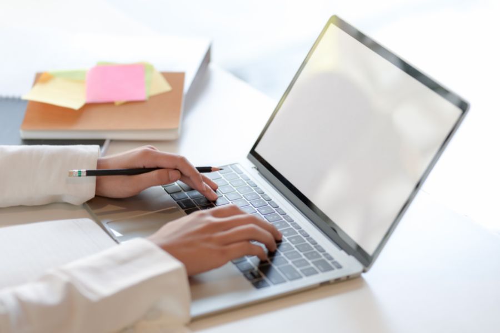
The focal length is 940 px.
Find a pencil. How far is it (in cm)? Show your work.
Position in the image: (126, 171)
Opposite edges: (68, 173), (221, 168)
Span in pixels = sqrt((221 - 68)^2 + (173 - 168)^2) = 153 px
True span: about 17.2 cm
Distance from the camera = focal length * true span / span in pixels = 940 * 17.2 / 153 = 105.7 cm
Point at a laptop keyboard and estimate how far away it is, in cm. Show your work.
Position in the image: (266, 209)
Opposite edges: (175, 182), (315, 274)
Span in pixels = sqrt((315 - 175)^2 + (274 - 182)^2) = 168 px
True span: about 17.8 cm
Distance from the camera = focal length * true span / span in pixels = 940 * 17.8 / 168 = 99.6 cm
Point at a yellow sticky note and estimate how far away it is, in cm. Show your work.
Position in the image: (59, 92)
Opposite edges: (23, 95), (84, 94)
Span in pixels = sqrt((84 - 23)^2 + (95 - 94)^2) = 61 px
True span: about 8.3 cm
Distance from the camera = focal length * true span / span in pixels = 940 * 8.3 / 61 = 127.9 cm
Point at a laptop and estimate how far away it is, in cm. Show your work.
Position in the image: (315, 171)
Opposite edges: (190, 279), (435, 82)
Span in pixels = sqrt((435 - 190)^2 + (279 - 82)^2) = 314 px
True span: about 33.6 cm
Distance from the camera = focal length * true span / span in pixels = 940 * 33.6 / 314 = 100.6 cm
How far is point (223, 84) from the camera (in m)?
1.385
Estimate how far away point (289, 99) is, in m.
1.108
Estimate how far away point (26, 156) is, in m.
1.063
